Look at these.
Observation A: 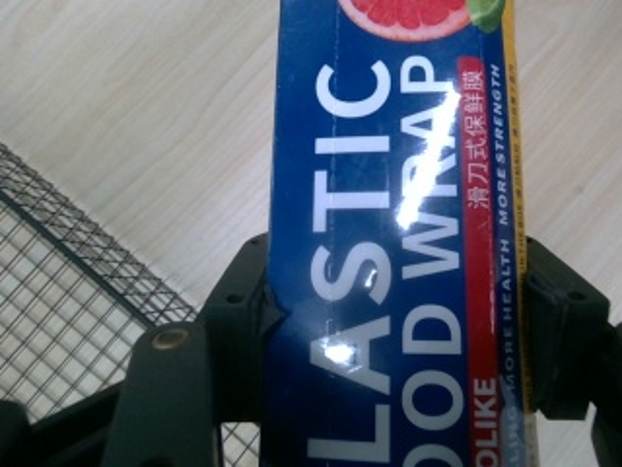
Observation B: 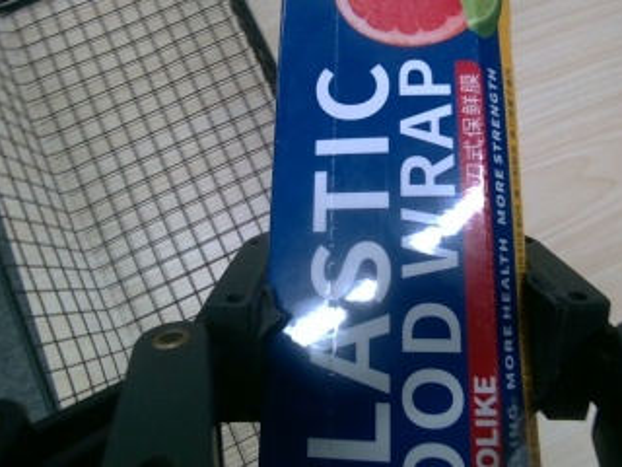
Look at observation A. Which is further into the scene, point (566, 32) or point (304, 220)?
Point (566, 32) is further.
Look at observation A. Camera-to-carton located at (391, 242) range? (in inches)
The depth is 3.1 inches.
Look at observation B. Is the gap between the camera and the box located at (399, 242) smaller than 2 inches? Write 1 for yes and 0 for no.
0
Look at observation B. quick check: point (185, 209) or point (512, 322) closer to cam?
That would be point (512, 322).
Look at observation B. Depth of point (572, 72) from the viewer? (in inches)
Around 10.6 inches.
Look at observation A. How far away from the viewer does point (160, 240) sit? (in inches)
The camera is 10.6 inches from point (160, 240).
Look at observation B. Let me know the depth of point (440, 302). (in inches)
Estimated at 2.9 inches.
